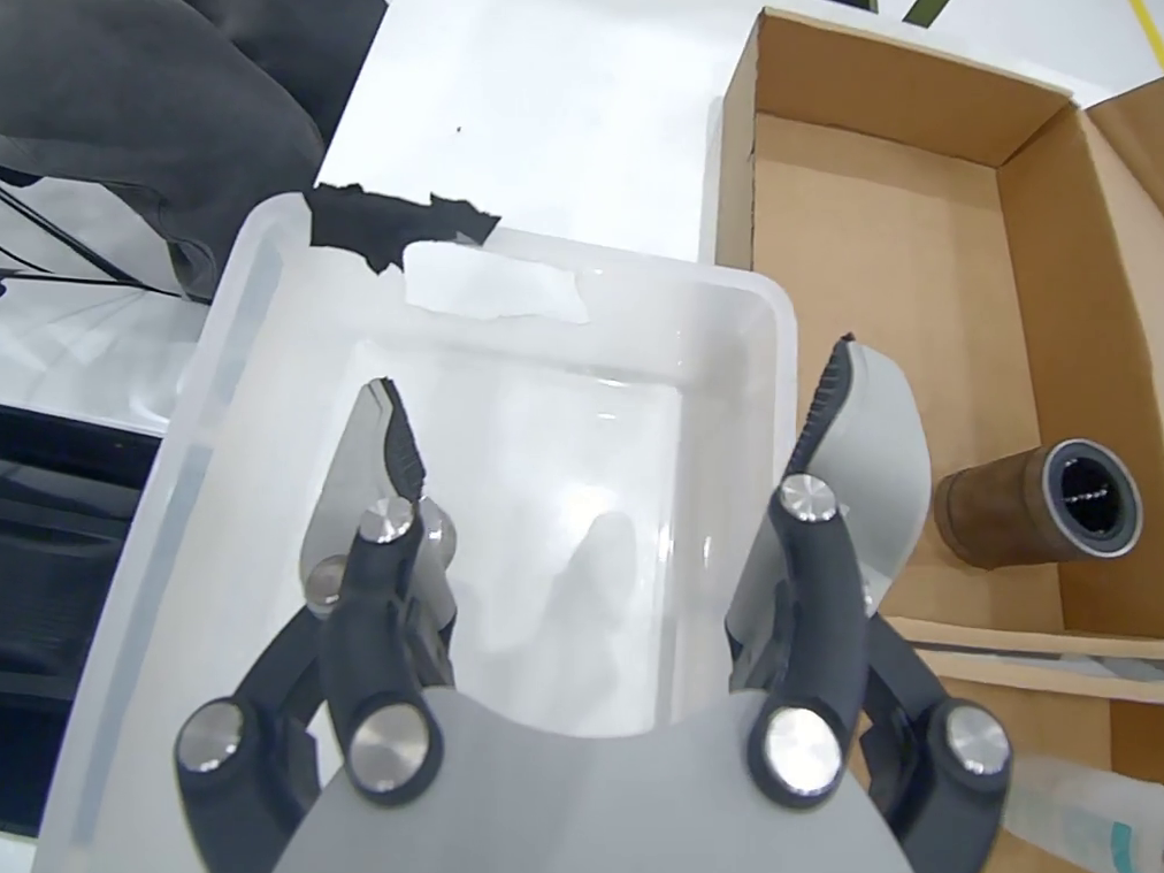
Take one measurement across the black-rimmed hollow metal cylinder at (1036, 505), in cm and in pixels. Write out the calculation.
Physical size ≈ 4.9 cm
Endpoints: (1032, 450), (1042, 562)
Size in pixels = sqrt((1042 - 1032)^2 + (562 - 450)^2) = 112 px
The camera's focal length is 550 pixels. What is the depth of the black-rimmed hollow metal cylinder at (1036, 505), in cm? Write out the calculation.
Distance = focal length * physical size / size in pixels = 550 * 4.9 / 112 = 24.1 cm
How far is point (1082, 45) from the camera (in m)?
1.568
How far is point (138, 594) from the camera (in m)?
0.142
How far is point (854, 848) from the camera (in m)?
0.050
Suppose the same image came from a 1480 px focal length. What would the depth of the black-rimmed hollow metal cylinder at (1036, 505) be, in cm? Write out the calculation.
Distance = focal length * physical size / size in pixels = 1480 * 4.9 / 112 = 64.8 cm
